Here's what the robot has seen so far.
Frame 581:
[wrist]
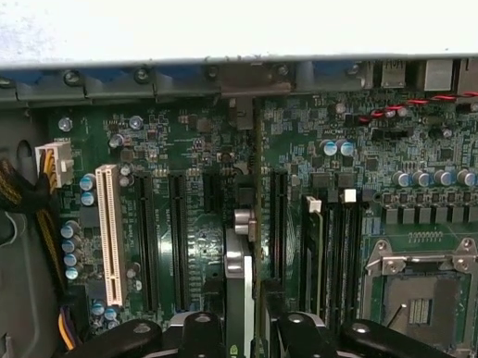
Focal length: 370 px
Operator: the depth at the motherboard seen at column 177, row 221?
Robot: 22.4 cm
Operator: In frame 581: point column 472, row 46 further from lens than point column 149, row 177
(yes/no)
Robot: No
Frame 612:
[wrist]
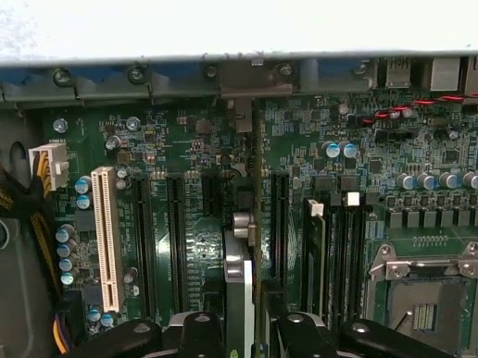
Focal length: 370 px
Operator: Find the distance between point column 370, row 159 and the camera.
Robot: 21.9 cm
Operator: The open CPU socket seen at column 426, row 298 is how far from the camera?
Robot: 23.9 cm
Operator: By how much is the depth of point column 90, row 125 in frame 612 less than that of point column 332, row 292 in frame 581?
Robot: 3.7 cm
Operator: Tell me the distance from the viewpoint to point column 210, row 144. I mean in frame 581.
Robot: 21.7 cm
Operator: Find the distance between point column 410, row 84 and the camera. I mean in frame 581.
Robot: 20.2 cm
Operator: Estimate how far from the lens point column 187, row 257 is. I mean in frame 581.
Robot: 22.9 cm
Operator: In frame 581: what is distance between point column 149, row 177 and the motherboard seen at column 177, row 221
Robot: 3.2 cm
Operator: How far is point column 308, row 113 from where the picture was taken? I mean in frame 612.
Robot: 21.1 cm
